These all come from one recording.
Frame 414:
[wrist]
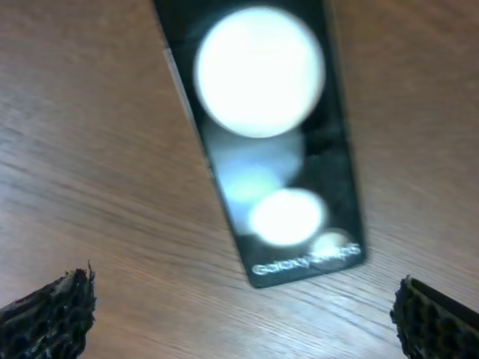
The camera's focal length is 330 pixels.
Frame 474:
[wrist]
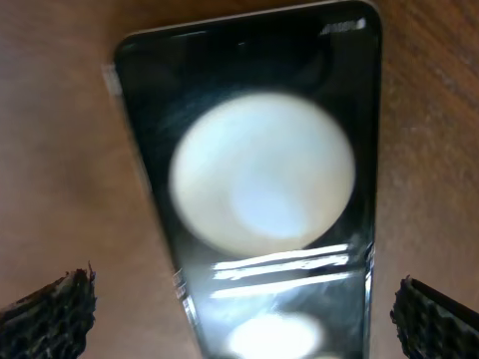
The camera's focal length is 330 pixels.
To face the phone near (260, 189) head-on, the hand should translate 0.4 cm to the right and 2.3 cm up.
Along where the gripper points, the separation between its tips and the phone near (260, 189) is 2.2 cm.
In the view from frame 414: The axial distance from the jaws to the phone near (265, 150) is 8.0 cm.
